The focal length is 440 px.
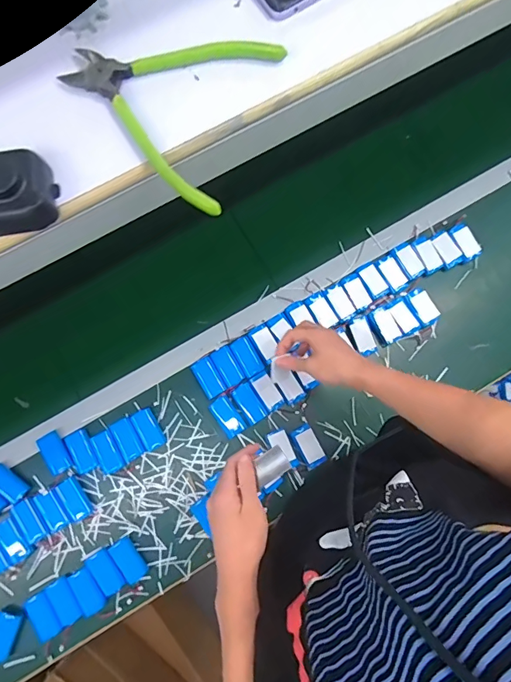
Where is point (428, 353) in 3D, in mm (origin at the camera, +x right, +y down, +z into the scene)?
(305, 22, 776)

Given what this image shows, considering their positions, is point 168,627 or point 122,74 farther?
point 168,627

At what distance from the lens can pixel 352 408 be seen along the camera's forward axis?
29.96 inches

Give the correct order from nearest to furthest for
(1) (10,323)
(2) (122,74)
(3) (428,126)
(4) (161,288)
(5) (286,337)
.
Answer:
1. (2) (122,74)
2. (5) (286,337)
3. (1) (10,323)
4. (4) (161,288)
5. (3) (428,126)

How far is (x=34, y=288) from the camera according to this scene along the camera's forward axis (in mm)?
820

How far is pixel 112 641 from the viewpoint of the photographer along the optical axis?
3.141ft

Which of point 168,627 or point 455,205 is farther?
point 168,627

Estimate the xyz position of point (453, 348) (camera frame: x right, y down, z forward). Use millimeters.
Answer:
(351, 14, 778)

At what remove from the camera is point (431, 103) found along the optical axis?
3.301ft

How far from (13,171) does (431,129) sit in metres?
1.025

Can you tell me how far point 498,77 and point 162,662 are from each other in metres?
1.523

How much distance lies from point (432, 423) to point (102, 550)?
54.6cm

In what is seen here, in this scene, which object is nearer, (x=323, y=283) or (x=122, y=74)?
(x=122, y=74)

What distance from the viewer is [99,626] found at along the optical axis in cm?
67.7

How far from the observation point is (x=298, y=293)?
0.779 meters

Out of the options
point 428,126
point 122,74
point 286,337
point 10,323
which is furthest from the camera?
point 428,126

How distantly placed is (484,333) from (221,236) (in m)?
0.538

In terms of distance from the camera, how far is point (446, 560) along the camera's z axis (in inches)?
11.52

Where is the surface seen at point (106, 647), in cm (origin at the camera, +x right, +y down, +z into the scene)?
(-31.5, 64.9, 93.0)

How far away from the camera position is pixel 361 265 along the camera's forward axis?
0.774 m

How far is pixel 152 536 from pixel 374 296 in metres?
0.549

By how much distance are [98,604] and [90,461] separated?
0.216 m

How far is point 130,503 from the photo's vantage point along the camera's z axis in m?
0.720
